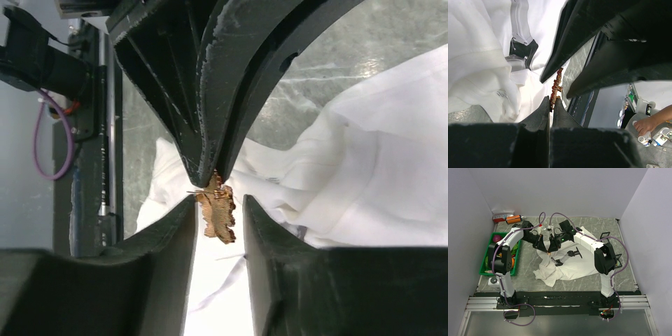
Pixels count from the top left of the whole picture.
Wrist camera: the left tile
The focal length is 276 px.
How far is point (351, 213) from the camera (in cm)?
17.7
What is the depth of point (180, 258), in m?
0.09
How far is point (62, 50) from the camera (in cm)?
48.1
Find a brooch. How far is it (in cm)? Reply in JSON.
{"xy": [218, 208], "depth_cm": 14.2}
